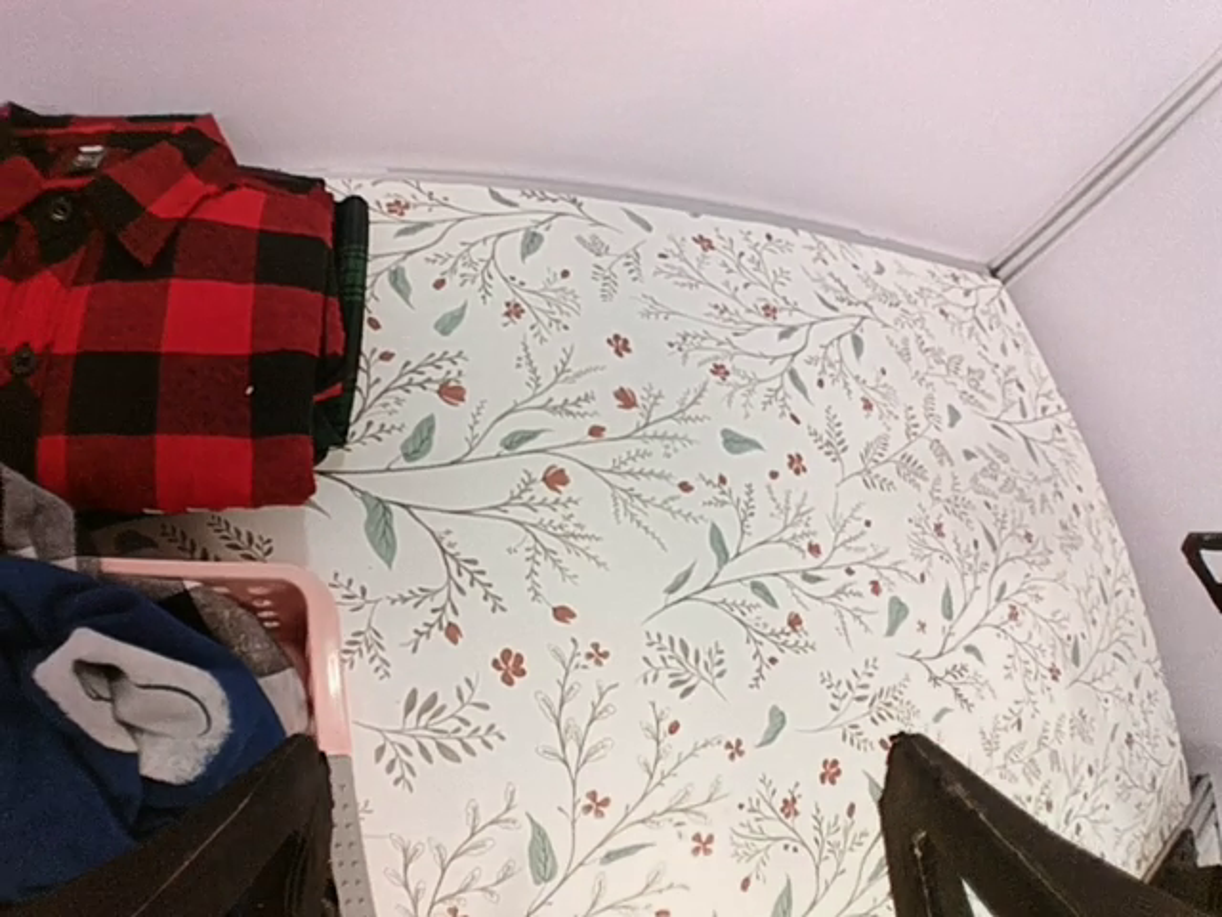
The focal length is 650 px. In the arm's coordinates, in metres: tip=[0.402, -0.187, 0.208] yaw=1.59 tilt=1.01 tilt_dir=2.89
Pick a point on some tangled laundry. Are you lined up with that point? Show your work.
Tangled laundry: at (79, 765)
Going straight down, the gripper lands at: (430, 772)
Gap right in the image ≈ -0.125 m
Gap up in the image ≈ -0.019 m
Image right, in the arm's axes = (cos(yaw), sin(yaw)) = (cos(1.59), sin(1.59)) = (-0.019, 1.000)
Image up, in the arm's axes = (-sin(yaw), cos(yaw)) = (-1.000, -0.019)
Move = gap right * image right + gap up * image up = -0.125 * (-0.019, 1.000) + (-0.019) * (-1.000, -0.019) = (0.021, -0.125) m
Goal = tip + move = (0.402, -0.187) + (0.021, -0.125) = (0.423, -0.312) m
Distance to move = sqrt(0.021^2 + (-0.125)^2) = 0.127 m
Lined up (within 0.02 m)? 0.127 >= 0.02, so no
